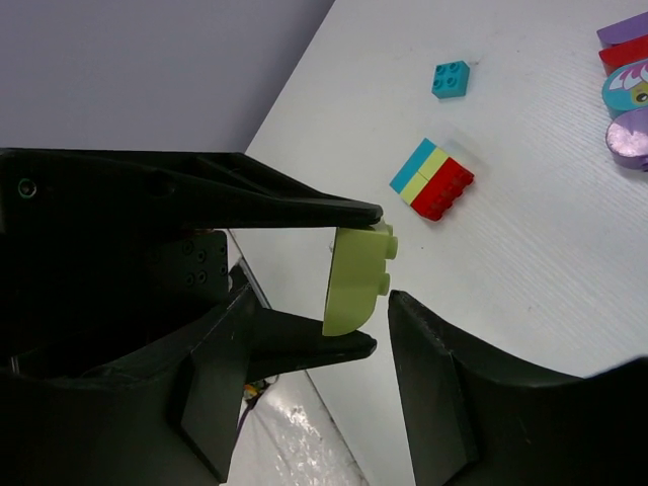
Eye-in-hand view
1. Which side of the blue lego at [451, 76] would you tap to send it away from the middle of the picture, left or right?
left
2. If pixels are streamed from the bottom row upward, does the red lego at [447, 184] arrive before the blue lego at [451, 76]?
yes
